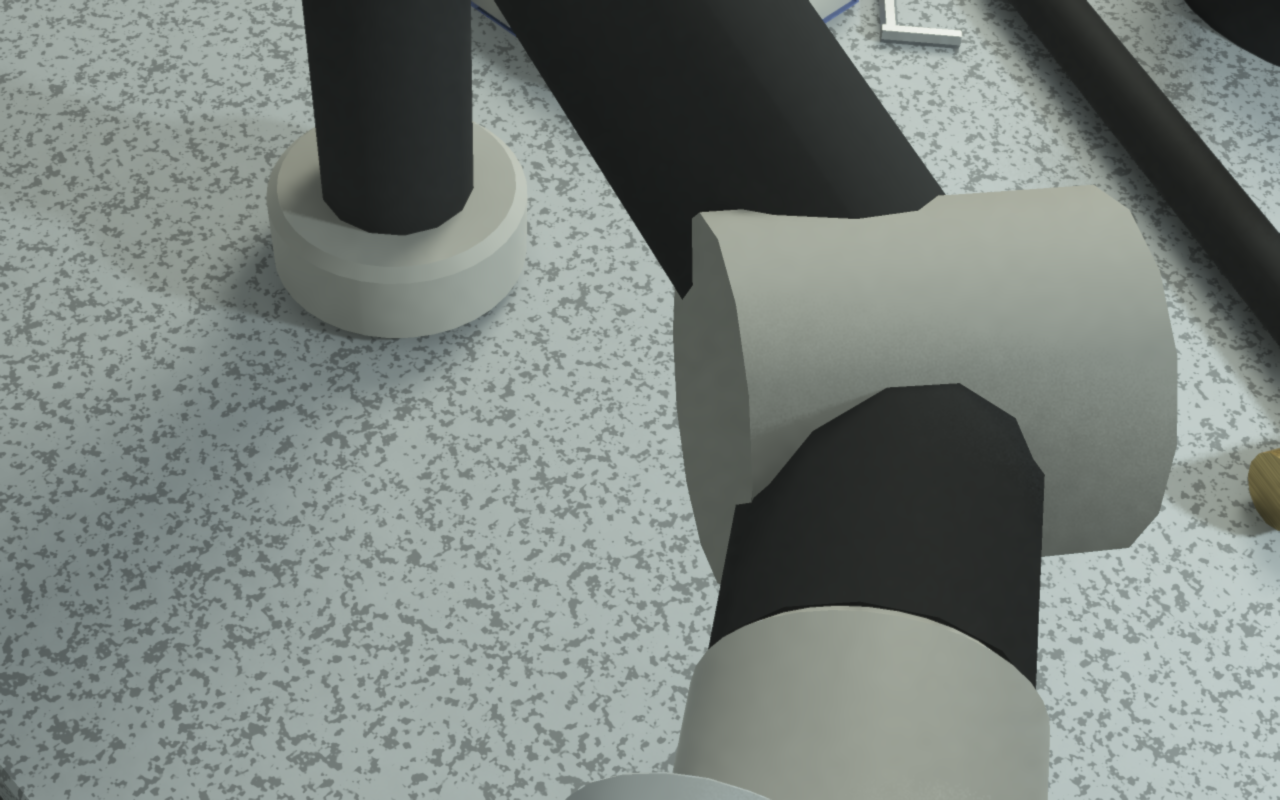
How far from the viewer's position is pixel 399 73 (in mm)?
535

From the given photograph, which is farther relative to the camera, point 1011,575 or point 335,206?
point 335,206

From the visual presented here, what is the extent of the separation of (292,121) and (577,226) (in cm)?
12.3

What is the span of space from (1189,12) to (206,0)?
42.2cm

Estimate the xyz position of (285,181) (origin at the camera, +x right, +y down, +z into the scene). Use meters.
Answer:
(-0.123, -0.076, 0.601)

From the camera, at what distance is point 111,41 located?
0.698 metres

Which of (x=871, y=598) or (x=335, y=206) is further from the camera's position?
(x=335, y=206)

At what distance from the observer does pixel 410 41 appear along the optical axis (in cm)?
52.8

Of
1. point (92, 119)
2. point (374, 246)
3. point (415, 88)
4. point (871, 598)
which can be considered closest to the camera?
point (871, 598)

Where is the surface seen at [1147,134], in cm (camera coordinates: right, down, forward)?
(19.6, -10.3, 66.8)

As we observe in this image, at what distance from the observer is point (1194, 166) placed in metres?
0.652

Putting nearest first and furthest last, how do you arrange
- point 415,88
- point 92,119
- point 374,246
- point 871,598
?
point 871,598 < point 415,88 < point 374,246 < point 92,119

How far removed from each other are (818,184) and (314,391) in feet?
1.031

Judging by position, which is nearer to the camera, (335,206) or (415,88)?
(415,88)

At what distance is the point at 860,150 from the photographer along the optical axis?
1.027ft

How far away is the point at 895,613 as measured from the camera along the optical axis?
0.256 meters

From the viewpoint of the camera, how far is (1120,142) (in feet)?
2.244

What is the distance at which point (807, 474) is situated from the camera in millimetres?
280

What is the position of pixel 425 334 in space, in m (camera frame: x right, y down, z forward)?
(-0.074, -0.023, 0.600)

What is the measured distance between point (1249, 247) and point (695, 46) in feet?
1.223

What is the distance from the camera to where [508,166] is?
2.012 feet

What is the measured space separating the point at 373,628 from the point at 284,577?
0.112 ft

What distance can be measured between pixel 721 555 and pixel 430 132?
279mm
